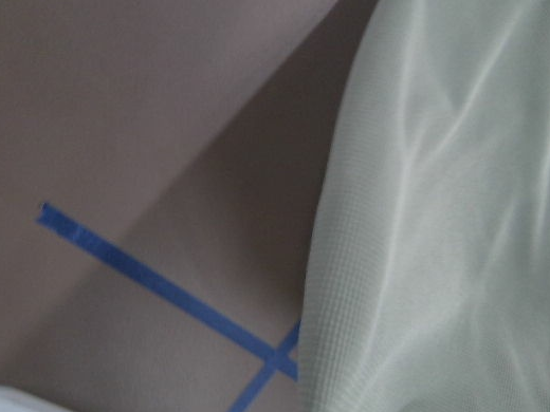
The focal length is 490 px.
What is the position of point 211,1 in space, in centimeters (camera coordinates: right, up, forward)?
(-3.0, 9.5, 23.1)

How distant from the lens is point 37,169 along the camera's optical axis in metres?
0.216

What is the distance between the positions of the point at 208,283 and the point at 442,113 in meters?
0.167

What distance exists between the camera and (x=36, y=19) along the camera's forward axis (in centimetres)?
20.5

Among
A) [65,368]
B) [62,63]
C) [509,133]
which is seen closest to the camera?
[62,63]

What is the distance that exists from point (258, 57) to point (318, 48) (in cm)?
3.4

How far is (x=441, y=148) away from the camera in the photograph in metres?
0.294

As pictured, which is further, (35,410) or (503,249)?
(503,249)

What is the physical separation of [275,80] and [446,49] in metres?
0.107

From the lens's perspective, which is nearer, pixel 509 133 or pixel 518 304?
pixel 509 133

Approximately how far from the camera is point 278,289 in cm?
27.5

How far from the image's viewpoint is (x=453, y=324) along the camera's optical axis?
1.044ft

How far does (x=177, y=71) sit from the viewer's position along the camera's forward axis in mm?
231

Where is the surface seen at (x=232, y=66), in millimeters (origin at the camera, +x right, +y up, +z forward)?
(-21, 68, 241)

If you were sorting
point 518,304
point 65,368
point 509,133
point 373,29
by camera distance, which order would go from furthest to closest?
1. point 518,304
2. point 509,133
3. point 373,29
4. point 65,368

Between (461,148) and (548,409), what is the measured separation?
0.202 meters

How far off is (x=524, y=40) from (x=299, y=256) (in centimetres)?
19.7

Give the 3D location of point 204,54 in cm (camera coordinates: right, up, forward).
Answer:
(-3.3, 7.2, 23.5)

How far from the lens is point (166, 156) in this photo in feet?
0.778

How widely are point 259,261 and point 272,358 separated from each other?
0.060 meters

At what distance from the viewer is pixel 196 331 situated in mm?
260

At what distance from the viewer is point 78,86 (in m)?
0.216
